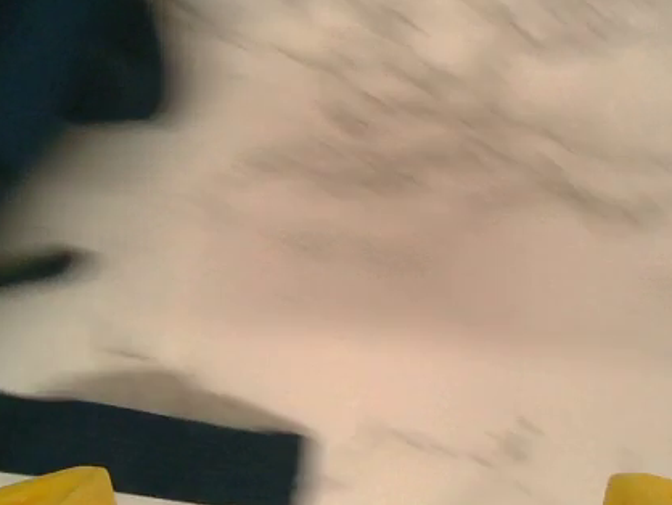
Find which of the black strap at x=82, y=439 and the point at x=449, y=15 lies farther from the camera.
the point at x=449, y=15
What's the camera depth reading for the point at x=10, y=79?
180 mm
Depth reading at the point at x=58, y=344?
214 mm
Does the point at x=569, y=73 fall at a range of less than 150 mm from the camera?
no
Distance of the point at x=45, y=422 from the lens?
203 mm
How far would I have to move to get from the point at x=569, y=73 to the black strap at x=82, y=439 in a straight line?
224 mm
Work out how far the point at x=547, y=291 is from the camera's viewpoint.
227 mm
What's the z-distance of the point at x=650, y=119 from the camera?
249 mm
